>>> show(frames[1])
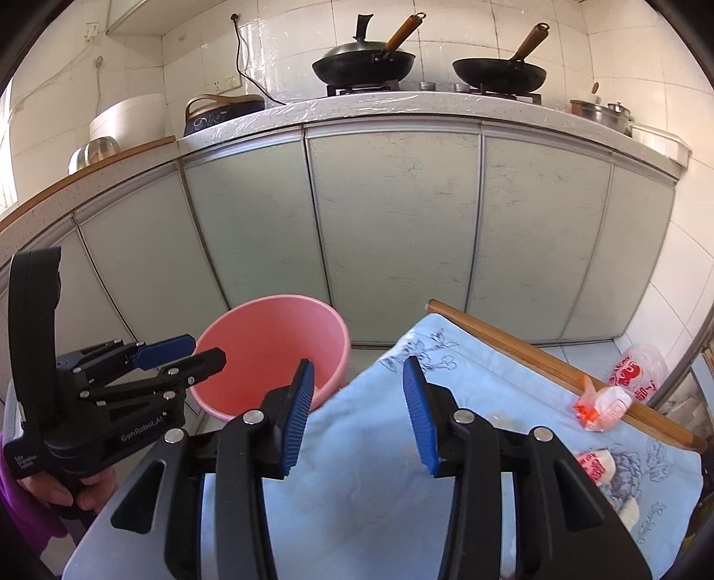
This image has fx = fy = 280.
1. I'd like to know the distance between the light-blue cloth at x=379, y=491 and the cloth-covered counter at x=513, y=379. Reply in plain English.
The light-blue cloth at x=379, y=491 and the cloth-covered counter at x=513, y=379 sit about 0.190 m from each other.
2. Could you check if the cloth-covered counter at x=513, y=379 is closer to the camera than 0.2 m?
No
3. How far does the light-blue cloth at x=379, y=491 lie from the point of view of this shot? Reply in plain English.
The picture puts the light-blue cloth at x=379, y=491 at a depth of 0.196 m.
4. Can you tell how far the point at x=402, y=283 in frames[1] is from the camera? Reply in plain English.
From the look of it, the point at x=402, y=283 in frames[1] is 0.749 m from the camera.
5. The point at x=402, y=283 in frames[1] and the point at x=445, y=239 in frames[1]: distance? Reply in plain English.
The point at x=402, y=283 in frames[1] and the point at x=445, y=239 in frames[1] sit about 0.173 m from each other.
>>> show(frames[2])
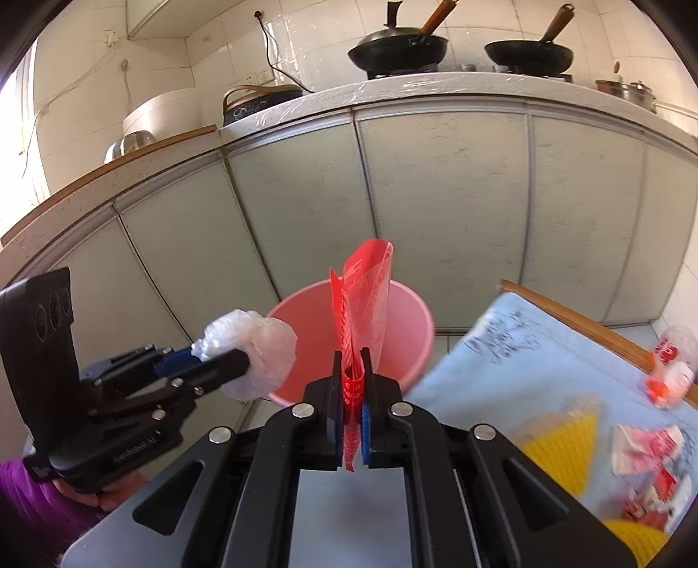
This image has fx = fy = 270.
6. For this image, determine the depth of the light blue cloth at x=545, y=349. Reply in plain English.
The light blue cloth at x=545, y=349 is at a depth of 0.230 m.
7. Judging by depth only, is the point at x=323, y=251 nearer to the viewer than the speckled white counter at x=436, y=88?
No
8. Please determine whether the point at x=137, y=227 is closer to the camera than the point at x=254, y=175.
Yes
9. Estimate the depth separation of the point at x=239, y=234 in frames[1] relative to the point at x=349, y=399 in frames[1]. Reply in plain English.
The front-to-back separation from the point at x=349, y=399 in frames[1] back to the point at x=239, y=234 in frames[1] is 0.445 m.
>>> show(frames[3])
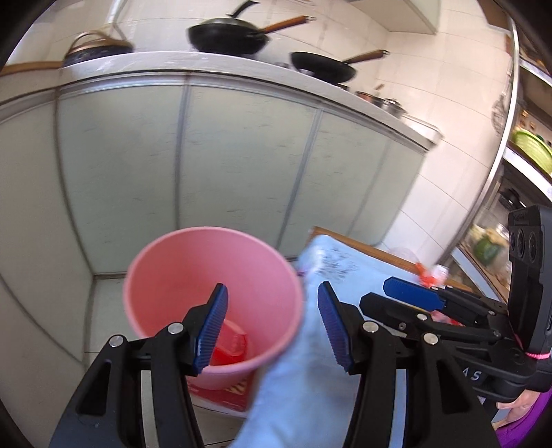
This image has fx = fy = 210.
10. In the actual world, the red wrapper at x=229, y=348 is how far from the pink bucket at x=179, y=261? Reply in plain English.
The direct distance between the red wrapper at x=229, y=348 and the pink bucket at x=179, y=261 works out to 0.194 m.
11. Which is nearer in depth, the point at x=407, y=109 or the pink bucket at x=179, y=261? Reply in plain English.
In this photo, of the point at x=407, y=109 and the pink bucket at x=179, y=261, the one closer to the camera is the pink bucket at x=179, y=261.
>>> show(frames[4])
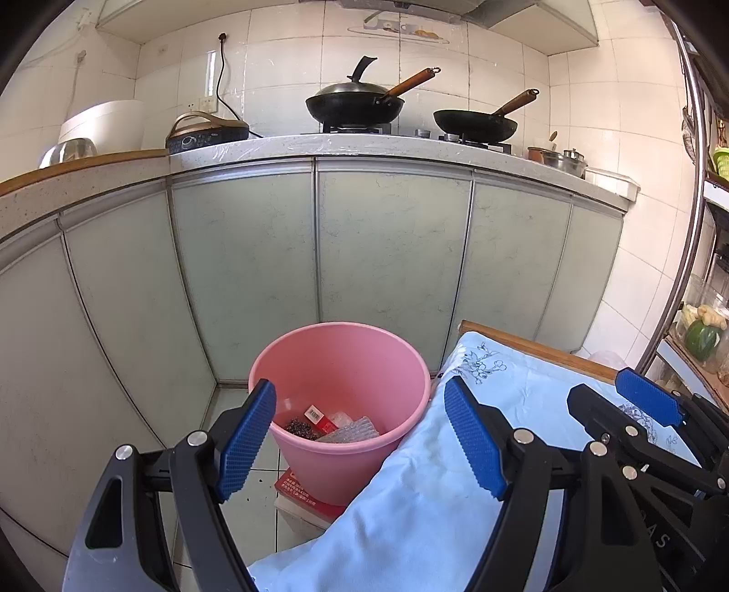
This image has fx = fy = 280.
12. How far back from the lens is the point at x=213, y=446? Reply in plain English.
The estimated depth of the point at x=213, y=446 from the camera is 0.072 m.
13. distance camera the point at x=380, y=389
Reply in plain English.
The z-distance from the camera to the point at x=380, y=389 is 0.445 m.
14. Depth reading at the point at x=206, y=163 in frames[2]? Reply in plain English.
In camera coordinates, the point at x=206, y=163 in frames[2] has a depth of 0.580 m.
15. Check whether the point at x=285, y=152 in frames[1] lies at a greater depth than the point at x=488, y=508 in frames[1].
Yes
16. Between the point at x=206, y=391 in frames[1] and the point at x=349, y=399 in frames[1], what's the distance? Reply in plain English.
The point at x=206, y=391 in frames[1] and the point at x=349, y=399 in frames[1] sit about 0.197 m from each other.
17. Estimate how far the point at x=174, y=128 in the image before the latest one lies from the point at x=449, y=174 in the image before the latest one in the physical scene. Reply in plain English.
A straight line from the point at x=449, y=174 in the image before the latest one to the point at x=174, y=128 in the image before the latest one would be 1.225 m long.
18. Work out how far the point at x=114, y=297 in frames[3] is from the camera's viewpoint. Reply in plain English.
Looking through the camera, the point at x=114, y=297 in frames[3] is about 0.607 m away.
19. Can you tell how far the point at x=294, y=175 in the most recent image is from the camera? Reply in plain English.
The point at x=294, y=175 in the most recent image appears at a camera distance of 0.584 m.
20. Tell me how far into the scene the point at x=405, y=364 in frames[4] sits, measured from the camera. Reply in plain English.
Measured from the camera, the point at x=405, y=364 in frames[4] is 0.387 m away.
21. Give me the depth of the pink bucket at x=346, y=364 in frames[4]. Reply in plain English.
The range from the camera to the pink bucket at x=346, y=364 in frames[4] is 0.456 m.
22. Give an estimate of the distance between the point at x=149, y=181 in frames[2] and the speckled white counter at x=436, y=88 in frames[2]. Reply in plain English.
The speckled white counter at x=436, y=88 in frames[2] lies at a distance from the point at x=149, y=181 in frames[2] of about 0.634 m.
